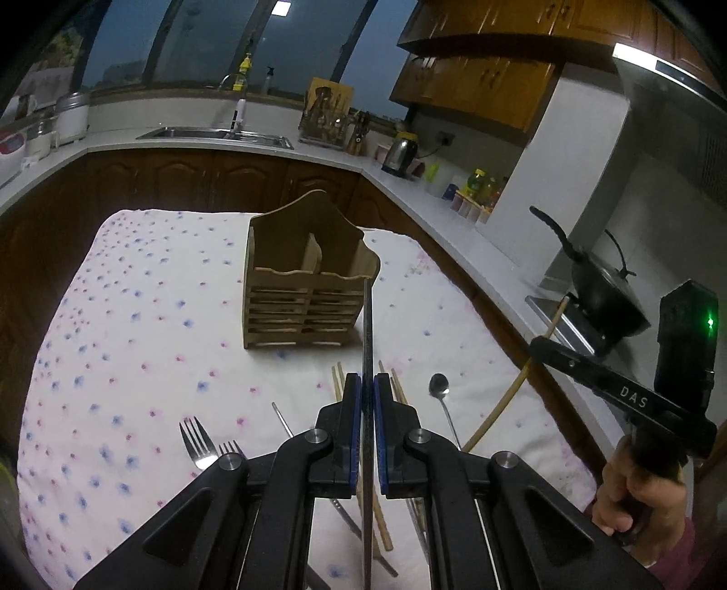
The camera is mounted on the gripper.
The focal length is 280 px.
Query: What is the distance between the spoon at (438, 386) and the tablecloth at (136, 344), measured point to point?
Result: 40.5 cm
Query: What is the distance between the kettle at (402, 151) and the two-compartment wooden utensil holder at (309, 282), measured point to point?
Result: 135.1 cm
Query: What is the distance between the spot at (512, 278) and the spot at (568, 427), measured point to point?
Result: 47.3 cm
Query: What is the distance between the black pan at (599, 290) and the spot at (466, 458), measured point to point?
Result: 72.3 cm
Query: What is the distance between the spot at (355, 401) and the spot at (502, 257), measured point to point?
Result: 96.5 cm
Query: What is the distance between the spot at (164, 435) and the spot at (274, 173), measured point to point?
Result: 123.6 cm
